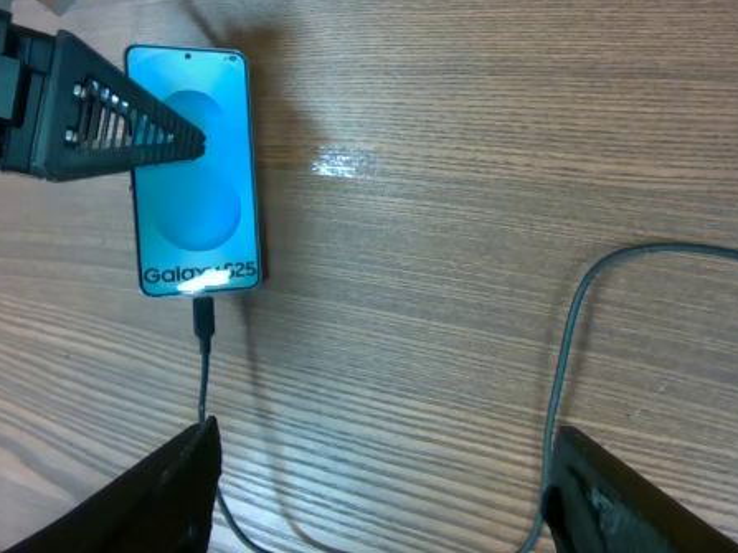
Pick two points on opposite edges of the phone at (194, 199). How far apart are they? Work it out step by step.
Actual size ≈ 14.3 cm
Opposite edges: (184, 48), (201, 292)
Size in pixels = √((201 − 184)² + (292 − 48)²) = 245 px
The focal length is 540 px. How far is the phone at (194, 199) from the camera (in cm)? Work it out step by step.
Distance from the camera = focal length × actual size / size in pixels = 540 × 14.3 / 245 = 31.5 cm
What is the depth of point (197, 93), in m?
0.313
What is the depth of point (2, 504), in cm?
43.2
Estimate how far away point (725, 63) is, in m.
0.241
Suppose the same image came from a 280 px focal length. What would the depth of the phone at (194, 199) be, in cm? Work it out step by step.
Distance from the camera = focal length × actual size / size in pixels = 280 × 14.3 / 245 = 16.3 cm
